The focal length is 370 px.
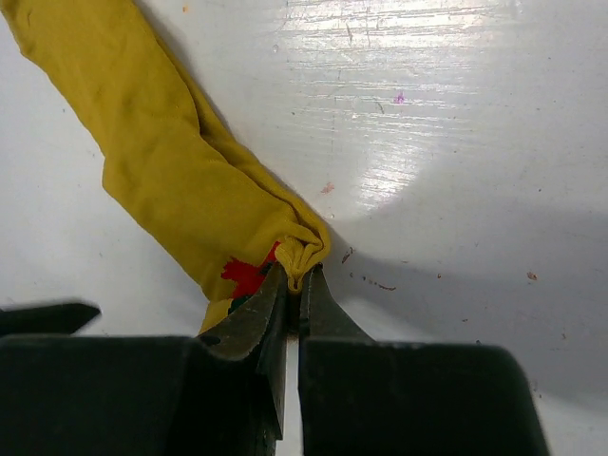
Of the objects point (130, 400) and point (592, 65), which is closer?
point (130, 400)

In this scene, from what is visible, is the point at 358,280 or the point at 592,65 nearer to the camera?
the point at 592,65

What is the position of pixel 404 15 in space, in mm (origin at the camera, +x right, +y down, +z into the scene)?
(27, -61, 107)

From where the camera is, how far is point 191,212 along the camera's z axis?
171 mm

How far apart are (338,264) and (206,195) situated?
65 mm

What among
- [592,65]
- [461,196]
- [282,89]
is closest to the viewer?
[592,65]

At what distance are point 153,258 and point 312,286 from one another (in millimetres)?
146

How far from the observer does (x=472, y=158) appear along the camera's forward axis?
4.33 inches

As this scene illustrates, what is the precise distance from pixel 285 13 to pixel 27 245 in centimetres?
33.8

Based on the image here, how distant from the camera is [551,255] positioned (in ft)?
0.351

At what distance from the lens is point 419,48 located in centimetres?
10.8

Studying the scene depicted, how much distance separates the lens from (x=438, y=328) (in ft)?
0.444

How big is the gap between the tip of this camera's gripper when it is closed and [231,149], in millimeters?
58

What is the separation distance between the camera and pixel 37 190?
0.282m

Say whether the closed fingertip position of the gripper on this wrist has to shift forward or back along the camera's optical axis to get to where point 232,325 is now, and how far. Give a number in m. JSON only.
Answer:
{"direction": "back", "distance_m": 0.065}

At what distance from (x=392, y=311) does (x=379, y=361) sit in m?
0.116

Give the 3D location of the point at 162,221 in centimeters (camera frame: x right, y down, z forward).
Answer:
(-7.4, -0.2, 18.5)

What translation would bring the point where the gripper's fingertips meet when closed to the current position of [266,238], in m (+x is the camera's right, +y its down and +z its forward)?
(-0.013, -0.013, 0.005)

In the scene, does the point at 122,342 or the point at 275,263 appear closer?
the point at 122,342

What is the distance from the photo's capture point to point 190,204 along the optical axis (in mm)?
169

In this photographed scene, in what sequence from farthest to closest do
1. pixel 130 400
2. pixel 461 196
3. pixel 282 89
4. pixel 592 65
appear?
pixel 282 89
pixel 461 196
pixel 592 65
pixel 130 400

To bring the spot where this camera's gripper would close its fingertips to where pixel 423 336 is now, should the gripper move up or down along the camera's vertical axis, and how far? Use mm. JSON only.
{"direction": "down", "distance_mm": 23}

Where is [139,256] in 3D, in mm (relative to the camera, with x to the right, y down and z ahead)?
(-108, 19, 233)

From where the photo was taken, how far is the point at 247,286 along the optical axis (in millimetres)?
161

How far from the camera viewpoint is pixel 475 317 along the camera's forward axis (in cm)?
12.6

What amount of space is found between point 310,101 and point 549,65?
72mm

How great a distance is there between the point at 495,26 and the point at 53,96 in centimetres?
24.3
